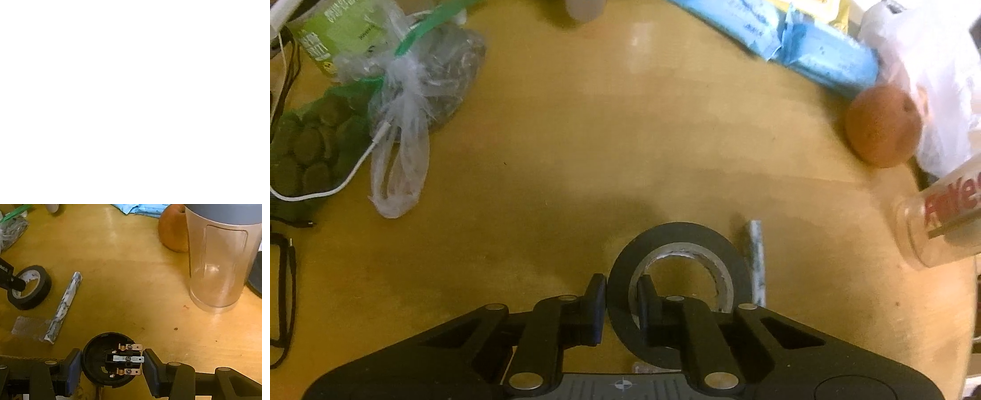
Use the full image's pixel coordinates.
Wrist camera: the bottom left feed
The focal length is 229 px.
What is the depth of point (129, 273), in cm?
34.8
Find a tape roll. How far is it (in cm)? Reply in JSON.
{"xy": [33, 289], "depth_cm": 33.3}
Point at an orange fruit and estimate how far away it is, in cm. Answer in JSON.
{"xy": [173, 231], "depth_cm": 31.2}
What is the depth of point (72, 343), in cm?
30.2
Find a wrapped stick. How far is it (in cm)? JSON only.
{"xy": [63, 307], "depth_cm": 32.4}
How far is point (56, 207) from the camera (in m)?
0.456
